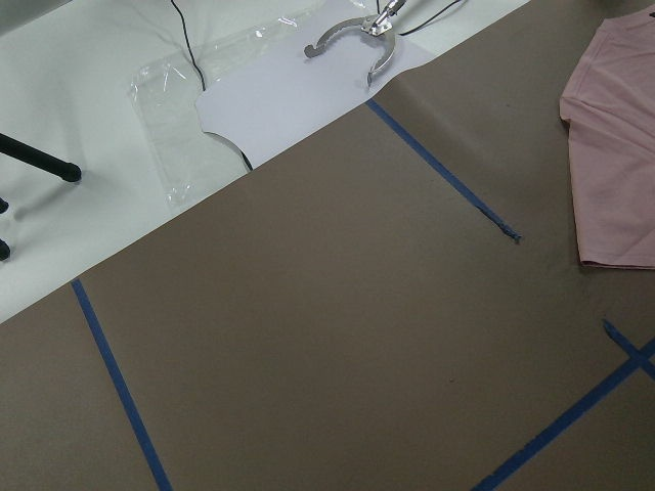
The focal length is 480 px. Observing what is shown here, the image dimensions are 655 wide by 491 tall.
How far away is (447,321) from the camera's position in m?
0.46

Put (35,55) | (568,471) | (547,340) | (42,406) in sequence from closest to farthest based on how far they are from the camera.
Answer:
(568,471) → (547,340) → (42,406) → (35,55)

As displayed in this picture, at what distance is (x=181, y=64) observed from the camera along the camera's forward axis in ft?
2.68

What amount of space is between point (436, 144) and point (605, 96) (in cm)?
20.7

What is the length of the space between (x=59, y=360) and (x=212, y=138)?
0.39m

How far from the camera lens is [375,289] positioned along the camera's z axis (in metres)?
0.48

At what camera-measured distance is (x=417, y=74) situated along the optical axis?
606 millimetres

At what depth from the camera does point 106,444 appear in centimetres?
44.1

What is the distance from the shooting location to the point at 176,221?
546 millimetres

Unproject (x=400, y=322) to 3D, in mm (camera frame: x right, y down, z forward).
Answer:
(70, 72, 460)

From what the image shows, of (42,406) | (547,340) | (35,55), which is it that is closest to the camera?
(547,340)

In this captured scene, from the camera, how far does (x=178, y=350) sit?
0.47 meters

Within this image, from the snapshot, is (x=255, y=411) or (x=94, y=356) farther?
(x=94, y=356)

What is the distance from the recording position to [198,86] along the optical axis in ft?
2.59

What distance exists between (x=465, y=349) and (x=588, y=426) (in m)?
0.12

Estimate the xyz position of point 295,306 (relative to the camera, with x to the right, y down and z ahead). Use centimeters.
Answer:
(-3.3, 5.9, 48.1)

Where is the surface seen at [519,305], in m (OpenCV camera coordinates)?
(0.182, 0.054, 0.454)

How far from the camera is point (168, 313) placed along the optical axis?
0.49 metres

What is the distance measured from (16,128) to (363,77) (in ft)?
1.92

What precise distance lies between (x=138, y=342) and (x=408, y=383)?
0.27 meters

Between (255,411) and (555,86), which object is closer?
(255,411)

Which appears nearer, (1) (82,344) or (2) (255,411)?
(2) (255,411)

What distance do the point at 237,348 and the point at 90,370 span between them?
15.1 centimetres
